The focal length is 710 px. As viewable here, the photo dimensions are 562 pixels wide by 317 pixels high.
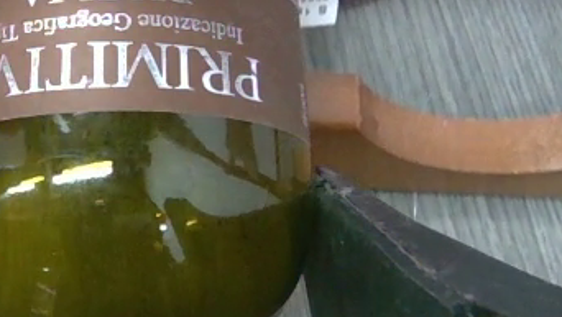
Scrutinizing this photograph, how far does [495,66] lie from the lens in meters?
0.237

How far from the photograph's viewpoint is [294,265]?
0.414 ft

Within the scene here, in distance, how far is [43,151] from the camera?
100 millimetres

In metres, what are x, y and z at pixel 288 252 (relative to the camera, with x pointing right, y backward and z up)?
(0.001, -0.123, -0.015)

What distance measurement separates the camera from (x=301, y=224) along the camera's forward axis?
127 millimetres

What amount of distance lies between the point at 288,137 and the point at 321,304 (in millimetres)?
34

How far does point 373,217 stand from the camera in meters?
0.117

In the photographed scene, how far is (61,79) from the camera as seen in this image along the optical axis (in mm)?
101

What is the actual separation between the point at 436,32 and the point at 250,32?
0.136 meters

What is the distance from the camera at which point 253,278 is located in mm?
116

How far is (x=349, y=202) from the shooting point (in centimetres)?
12.5

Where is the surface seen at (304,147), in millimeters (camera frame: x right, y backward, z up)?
(4, -127, 2)

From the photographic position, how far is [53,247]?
0.331 feet

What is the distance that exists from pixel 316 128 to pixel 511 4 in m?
0.104

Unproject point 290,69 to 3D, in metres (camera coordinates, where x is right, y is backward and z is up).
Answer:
(0.001, -0.123, 0.015)

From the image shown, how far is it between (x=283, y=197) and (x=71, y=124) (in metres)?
0.038
